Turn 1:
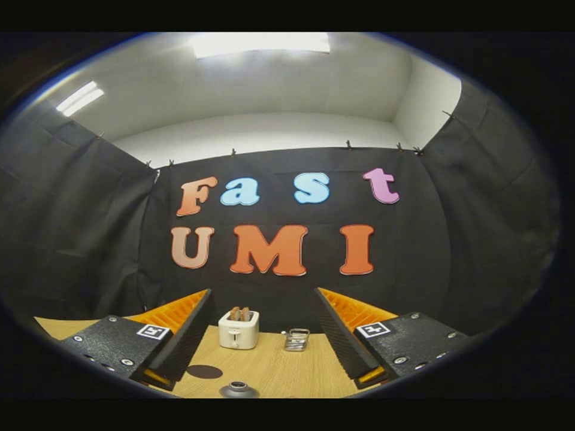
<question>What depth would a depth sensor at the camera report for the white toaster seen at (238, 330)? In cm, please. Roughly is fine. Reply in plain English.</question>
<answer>The estimated depth of the white toaster seen at (238, 330) from the camera is 58 centimeters.</answer>
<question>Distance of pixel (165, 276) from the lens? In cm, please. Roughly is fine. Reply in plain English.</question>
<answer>The distance from the camera to pixel (165, 276) is 93 centimeters.</answer>
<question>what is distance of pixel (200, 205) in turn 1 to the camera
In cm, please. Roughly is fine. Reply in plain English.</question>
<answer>Measured from the camera, pixel (200, 205) in turn 1 is 106 centimeters away.</answer>
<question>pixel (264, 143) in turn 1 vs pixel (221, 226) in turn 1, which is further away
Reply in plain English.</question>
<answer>Measured from the camera, the farther of pixel (264, 143) in turn 1 and pixel (221, 226) in turn 1 is pixel (264, 143) in turn 1.</answer>
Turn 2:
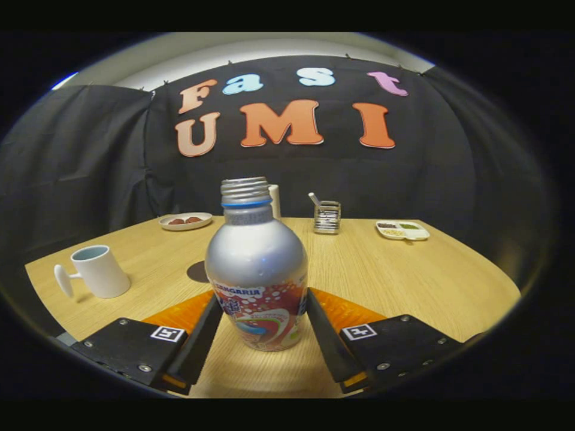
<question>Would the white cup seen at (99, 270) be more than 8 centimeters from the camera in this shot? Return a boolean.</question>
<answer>true</answer>
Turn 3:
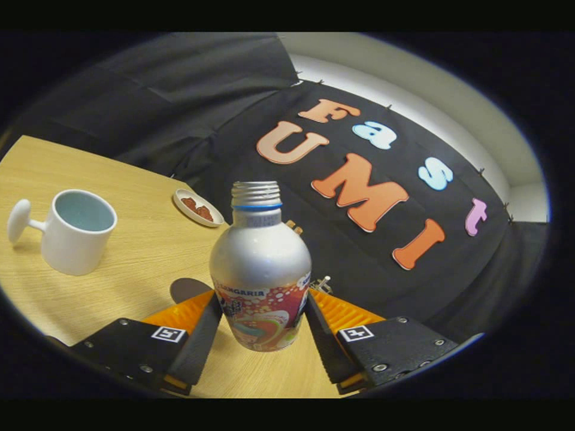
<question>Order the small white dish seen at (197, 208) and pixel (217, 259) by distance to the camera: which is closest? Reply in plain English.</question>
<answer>Of the small white dish seen at (197, 208) and pixel (217, 259), the shallower in depth is pixel (217, 259).</answer>
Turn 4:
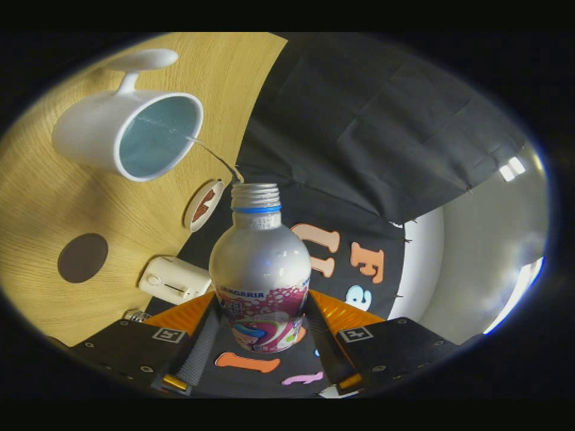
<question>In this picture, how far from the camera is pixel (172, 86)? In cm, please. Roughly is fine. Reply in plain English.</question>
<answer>Pixel (172, 86) sits 15 centimeters from the camera.</answer>
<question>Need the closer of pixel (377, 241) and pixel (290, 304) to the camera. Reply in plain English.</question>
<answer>In the comparison between pixel (377, 241) and pixel (290, 304), the closer to the camera is pixel (290, 304).</answer>
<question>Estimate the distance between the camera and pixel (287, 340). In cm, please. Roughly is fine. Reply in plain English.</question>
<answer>Seen from the camera, pixel (287, 340) lies at a depth of 12 centimeters.</answer>
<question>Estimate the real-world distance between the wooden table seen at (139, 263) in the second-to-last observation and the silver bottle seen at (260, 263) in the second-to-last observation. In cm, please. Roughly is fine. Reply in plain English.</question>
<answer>A string stretched from the wooden table seen at (139, 263) in the second-to-last observation to the silver bottle seen at (260, 263) in the second-to-last observation would measure 23 centimeters.</answer>
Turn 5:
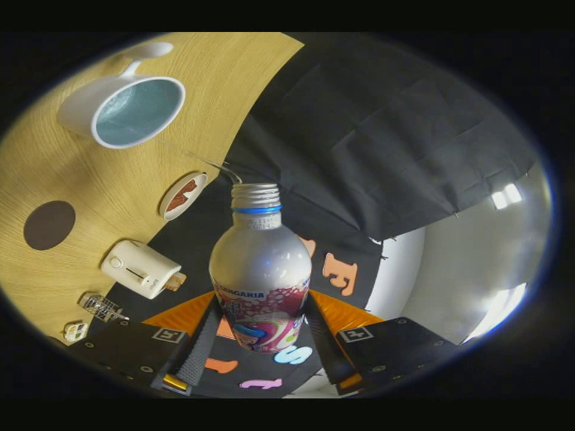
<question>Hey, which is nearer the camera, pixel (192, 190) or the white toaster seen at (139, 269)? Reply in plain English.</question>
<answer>Between pixel (192, 190) and the white toaster seen at (139, 269), the one that comes first in depth is the white toaster seen at (139, 269).</answer>
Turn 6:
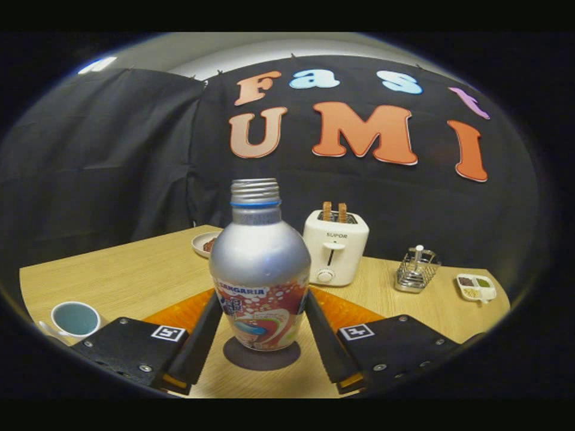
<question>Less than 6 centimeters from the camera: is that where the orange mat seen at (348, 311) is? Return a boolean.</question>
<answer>false</answer>
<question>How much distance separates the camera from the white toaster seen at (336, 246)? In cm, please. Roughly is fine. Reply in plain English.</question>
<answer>The distance from the camera to the white toaster seen at (336, 246) is 36 centimeters.</answer>
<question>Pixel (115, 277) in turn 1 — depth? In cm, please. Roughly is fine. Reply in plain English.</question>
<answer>The camera is separated from pixel (115, 277) in turn 1 by 70 centimeters.</answer>
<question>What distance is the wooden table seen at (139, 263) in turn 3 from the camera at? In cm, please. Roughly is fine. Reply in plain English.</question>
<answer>The wooden table seen at (139, 263) in turn 3 is at a depth of 21 centimeters.</answer>
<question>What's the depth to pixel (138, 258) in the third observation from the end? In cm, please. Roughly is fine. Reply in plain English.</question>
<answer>The camera depth at pixel (138, 258) in the third observation from the end is 31 centimeters.</answer>
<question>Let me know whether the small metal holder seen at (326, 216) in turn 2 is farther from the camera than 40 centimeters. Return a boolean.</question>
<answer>true</answer>
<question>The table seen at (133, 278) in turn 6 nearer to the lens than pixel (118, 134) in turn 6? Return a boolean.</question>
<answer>true</answer>
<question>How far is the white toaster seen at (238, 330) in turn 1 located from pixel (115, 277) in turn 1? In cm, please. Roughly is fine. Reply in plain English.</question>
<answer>The direct distance between the white toaster seen at (238, 330) in turn 1 and pixel (115, 277) in turn 1 works out to 77 centimeters.</answer>
